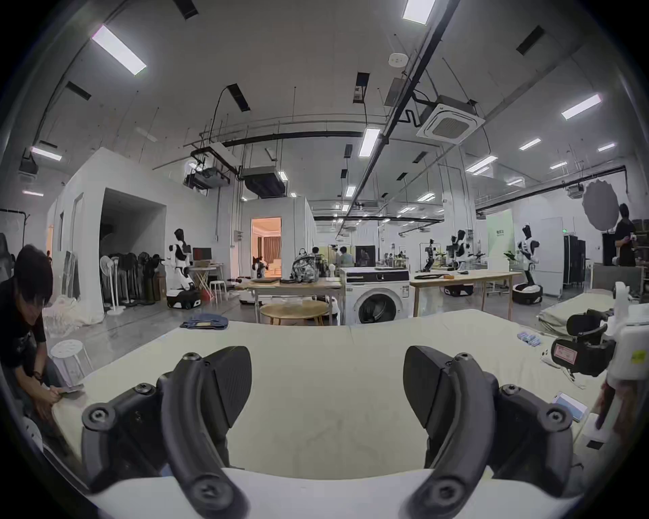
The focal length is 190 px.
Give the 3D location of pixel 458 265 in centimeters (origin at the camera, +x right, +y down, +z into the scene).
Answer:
(324.3, 13.3, 394.2)

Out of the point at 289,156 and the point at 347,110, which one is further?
the point at 289,156

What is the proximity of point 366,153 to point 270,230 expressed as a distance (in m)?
4.316

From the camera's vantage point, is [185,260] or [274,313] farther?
[185,260]

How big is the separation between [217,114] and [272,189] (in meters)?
3.135

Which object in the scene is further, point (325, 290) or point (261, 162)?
point (261, 162)

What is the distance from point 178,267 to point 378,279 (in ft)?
11.884

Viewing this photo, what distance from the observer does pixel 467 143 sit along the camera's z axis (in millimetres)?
5203

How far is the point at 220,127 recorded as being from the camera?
472.2 centimetres

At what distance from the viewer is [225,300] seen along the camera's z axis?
13.532 ft

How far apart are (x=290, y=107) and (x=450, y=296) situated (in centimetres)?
673.1

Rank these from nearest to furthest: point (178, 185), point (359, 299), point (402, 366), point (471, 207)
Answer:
1. point (402, 366)
2. point (359, 299)
3. point (178, 185)
4. point (471, 207)

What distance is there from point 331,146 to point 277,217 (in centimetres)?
351.7

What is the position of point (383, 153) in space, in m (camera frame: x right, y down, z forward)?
(2.483, -4.516, 7.175)

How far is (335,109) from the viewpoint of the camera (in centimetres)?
456.2

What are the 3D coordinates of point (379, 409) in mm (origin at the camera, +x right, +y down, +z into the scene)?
(153, 417, 416)

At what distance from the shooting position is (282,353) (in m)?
0.766

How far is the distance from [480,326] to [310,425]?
1056 millimetres

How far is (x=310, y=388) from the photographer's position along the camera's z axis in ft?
1.739

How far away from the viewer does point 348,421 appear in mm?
380

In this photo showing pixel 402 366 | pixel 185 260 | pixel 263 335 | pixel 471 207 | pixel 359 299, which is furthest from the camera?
pixel 471 207

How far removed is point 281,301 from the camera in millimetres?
2164

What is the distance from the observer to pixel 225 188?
5764 millimetres
